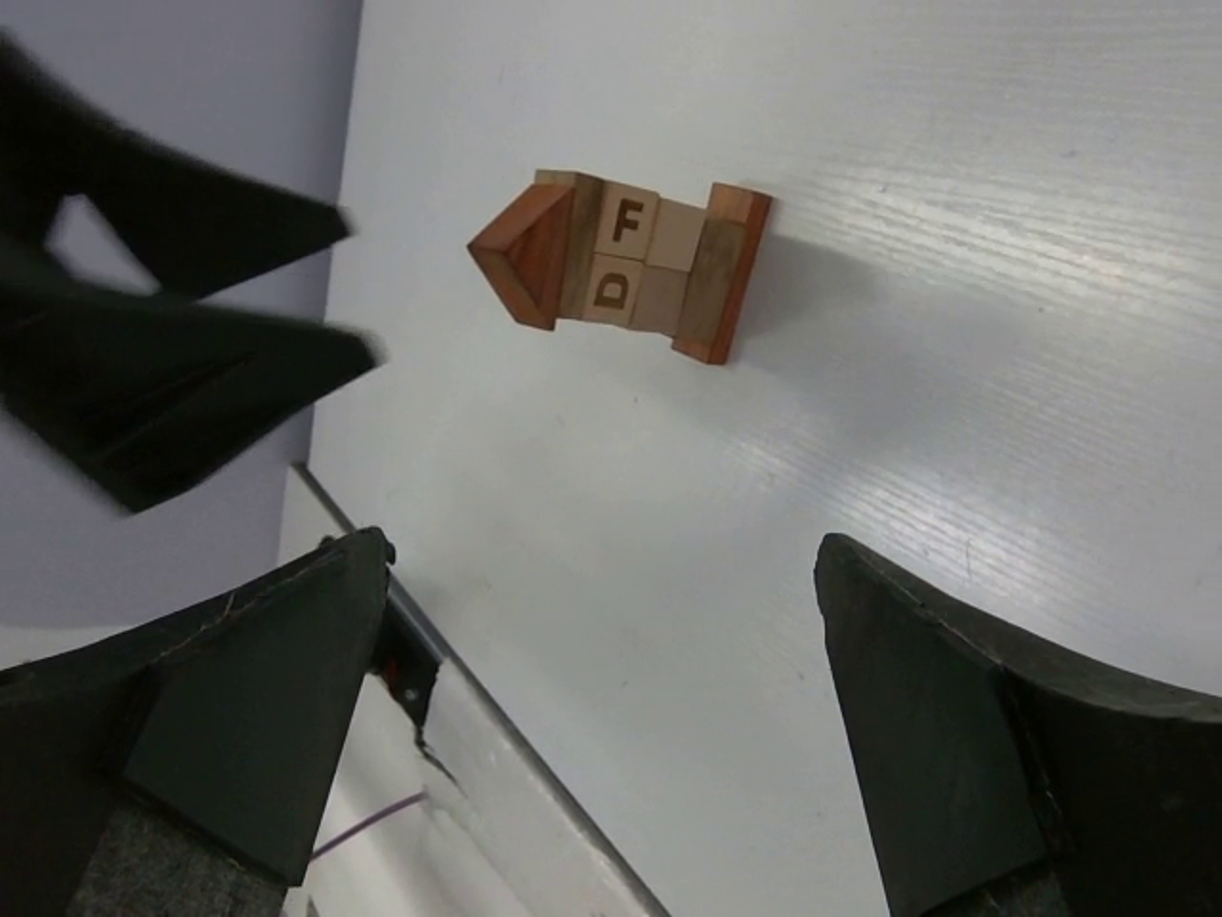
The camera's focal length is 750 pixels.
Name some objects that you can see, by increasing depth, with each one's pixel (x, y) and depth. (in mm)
- wooden triangular block: [522, 253]; 300 mm
- wooden letter block: [585, 214]; 310 mm
- wooden letter block: [627, 214]; 322 mm
- wooden letter block: [615, 283]; 332 mm
- wooden letter block: [678, 226]; 342 mm
- wooden letter block: [661, 293]; 351 mm
- brown wooden plank: [705, 335]; 382 mm

